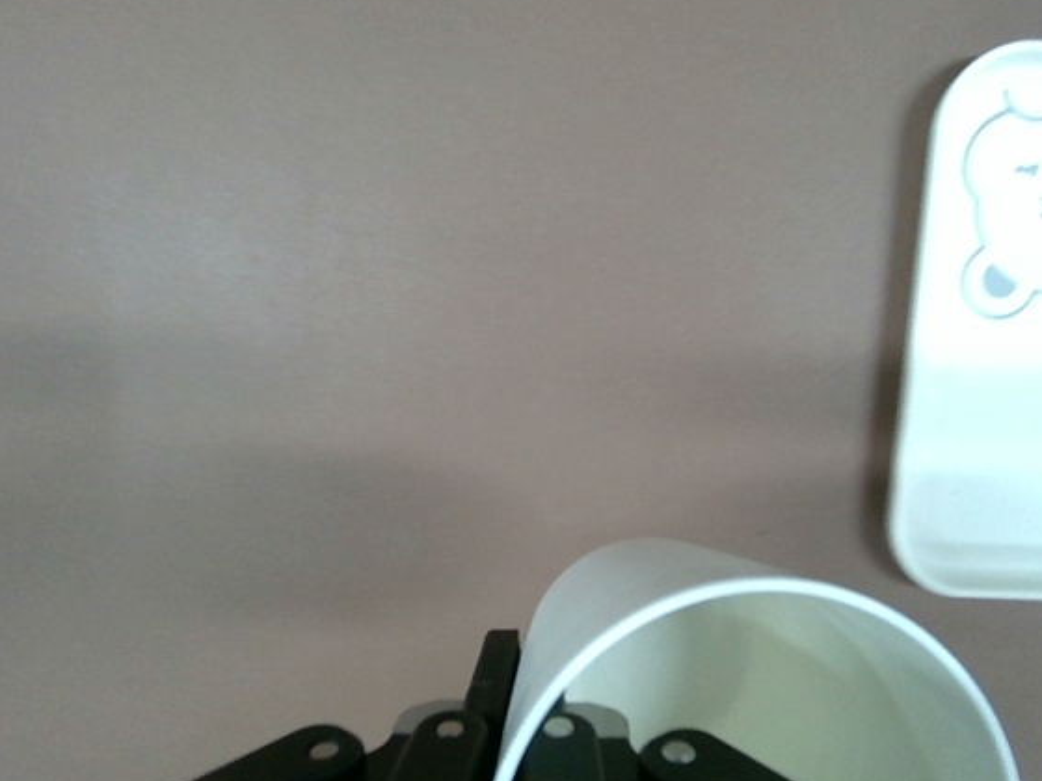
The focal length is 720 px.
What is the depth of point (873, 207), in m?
0.292
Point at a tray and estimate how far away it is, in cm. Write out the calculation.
Pixel: (1011, 495)
Endpoints: (1022, 41), (1022, 599)
Apparent size = 599 − 41 = 558 px
True size ≈ 22.4 cm
Depth = focal length × true size ÷ apparent size = 720 × 22.4 ÷ 558 = 28.9 cm
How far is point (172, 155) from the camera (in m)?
0.292
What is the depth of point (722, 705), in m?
0.180
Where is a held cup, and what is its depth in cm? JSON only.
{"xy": [788, 718], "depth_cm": 16.9}
